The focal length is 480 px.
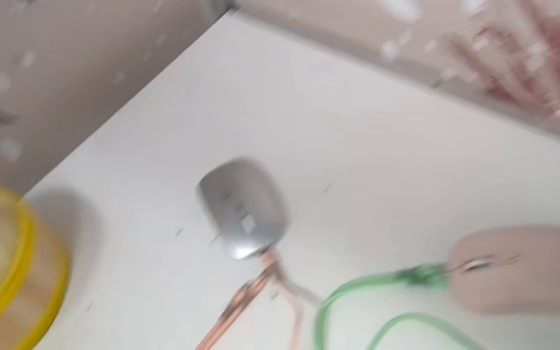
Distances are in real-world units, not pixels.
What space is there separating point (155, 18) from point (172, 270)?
36.5 cm

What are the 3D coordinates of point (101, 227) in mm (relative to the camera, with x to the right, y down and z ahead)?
(-186, 52, 489)

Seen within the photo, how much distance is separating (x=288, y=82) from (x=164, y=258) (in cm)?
23.6

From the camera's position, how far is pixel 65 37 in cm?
58.7

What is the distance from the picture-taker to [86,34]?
0.603m

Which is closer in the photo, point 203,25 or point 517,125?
point 517,125

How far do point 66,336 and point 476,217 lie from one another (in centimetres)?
37.2

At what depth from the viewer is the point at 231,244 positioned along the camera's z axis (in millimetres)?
423

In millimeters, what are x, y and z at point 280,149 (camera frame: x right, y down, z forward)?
(0, -22, 500)

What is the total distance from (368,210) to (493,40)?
0.650 ft

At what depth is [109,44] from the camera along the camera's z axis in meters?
0.629

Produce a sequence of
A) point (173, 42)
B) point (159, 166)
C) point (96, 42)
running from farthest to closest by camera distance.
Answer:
point (173, 42)
point (96, 42)
point (159, 166)

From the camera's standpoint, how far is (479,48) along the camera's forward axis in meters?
0.490

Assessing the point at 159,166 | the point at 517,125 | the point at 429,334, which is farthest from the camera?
the point at 159,166

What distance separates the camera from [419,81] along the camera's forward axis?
21.11 inches

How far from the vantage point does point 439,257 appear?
1.266 ft

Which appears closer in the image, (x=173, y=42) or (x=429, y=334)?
(x=429, y=334)

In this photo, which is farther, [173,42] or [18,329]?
[173,42]

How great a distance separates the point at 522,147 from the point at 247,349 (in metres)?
0.293

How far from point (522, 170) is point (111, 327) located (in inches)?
15.10

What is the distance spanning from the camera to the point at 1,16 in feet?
1.733

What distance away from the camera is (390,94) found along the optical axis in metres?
0.511

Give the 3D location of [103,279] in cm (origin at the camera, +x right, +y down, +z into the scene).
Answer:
(-17.0, 9.5, 44.8)
